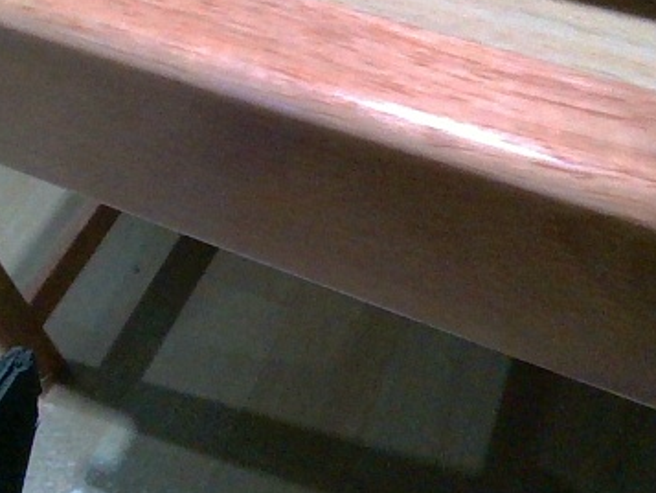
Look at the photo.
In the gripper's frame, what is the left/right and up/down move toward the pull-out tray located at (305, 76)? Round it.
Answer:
The gripper should go 1 centimeter left and 4 centimeters up.
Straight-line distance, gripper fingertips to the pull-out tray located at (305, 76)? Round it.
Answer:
I'd put it at 4 centimeters.
